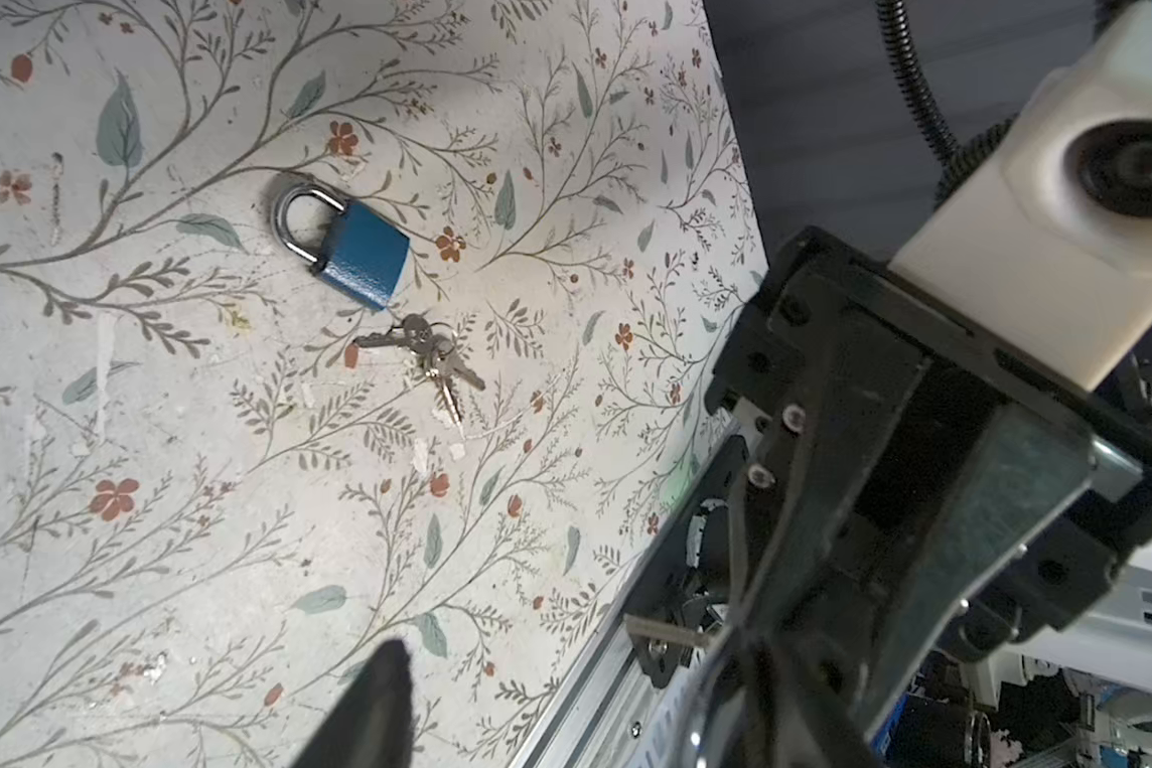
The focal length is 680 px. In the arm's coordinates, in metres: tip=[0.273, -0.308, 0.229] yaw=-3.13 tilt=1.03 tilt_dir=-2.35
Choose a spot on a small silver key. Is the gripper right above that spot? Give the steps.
Small silver key: at (421, 337)
Spot straight below the gripper: (82, 532)
Gap right in the picture ≈ 0.134 m
Gap up in the picture ≈ 0.072 m
Picture right, in the arm's axes = (cos(yaw), sin(yaw)) = (cos(-3.13), sin(-3.13)) = (-1.000, -0.012)
Picture up, in the arm's axes = (-sin(yaw), cos(yaw)) = (0.012, -1.000)
Move = gap right × picture right + gap up × picture up = 0.134 × (-1.000, -0.012) + 0.072 × (0.012, -1.000) = (-0.133, -0.074) m
Goal = tip + move = (0.273, -0.308) + (-0.133, -0.074) = (0.140, -0.382) m
Distance to move = √((-0.133)² + (-0.074)²) = 0.152 m
Lined up (within 0.02 m)? 0.152 ≥ 0.02, so no
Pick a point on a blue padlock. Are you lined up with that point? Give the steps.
Blue padlock: at (358, 256)
Spot straight below the gripper: (82, 532)
Gap right in the picture ≈ 0.088 m
Gap up in the picture ≈ 0.102 m
Picture right, in the arm's axes = (cos(yaw), sin(yaw)) = (cos(-3.13), sin(-3.13)) = (-1.000, -0.012)
Picture up, in the arm's axes = (-sin(yaw), cos(yaw)) = (0.012, -1.000)
Move = gap right × picture right + gap up × picture up = 0.088 × (-1.000, -0.012) + 0.102 × (0.012, -1.000) = (-0.087, -0.103) m
Goal = tip + move = (0.273, -0.308) + (-0.087, -0.103) = (0.186, -0.411) m
Distance to move = √((-0.087)² + (-0.103)²) = 0.135 m
Lined up (within 0.02 m)? 0.135 ≥ 0.02, so no
